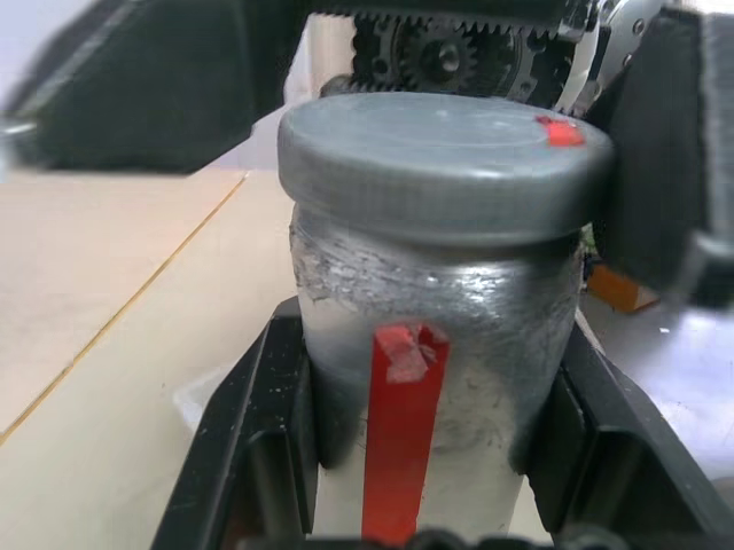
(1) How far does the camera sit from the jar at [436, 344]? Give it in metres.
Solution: 0.057 m
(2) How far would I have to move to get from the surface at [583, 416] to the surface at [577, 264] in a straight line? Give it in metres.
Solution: 0.021 m
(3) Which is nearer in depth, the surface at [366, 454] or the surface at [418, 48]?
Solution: the surface at [366, 454]
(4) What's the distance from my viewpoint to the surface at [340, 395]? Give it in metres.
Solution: 0.067 m
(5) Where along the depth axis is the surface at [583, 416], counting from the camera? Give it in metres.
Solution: 0.061 m
